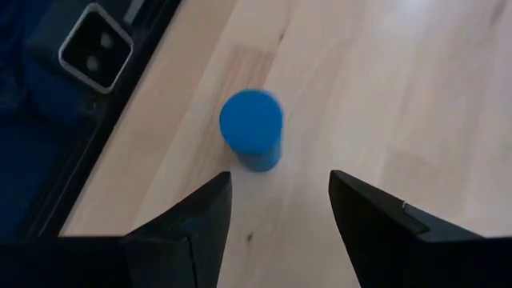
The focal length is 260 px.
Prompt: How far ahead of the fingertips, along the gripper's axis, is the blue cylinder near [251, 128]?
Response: 2.0 cm

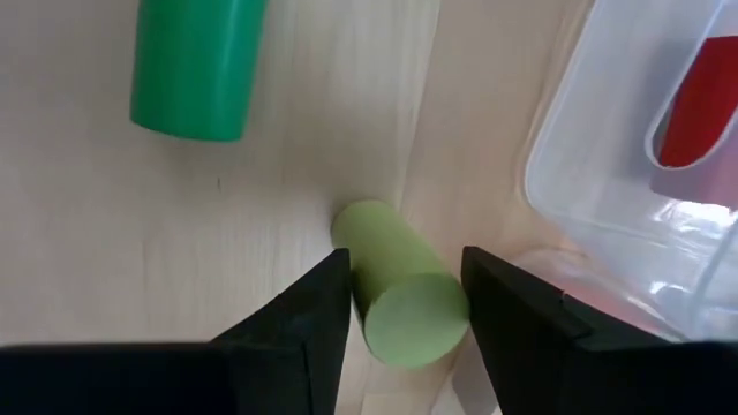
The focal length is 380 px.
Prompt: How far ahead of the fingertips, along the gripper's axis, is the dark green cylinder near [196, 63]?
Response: 0.6 cm

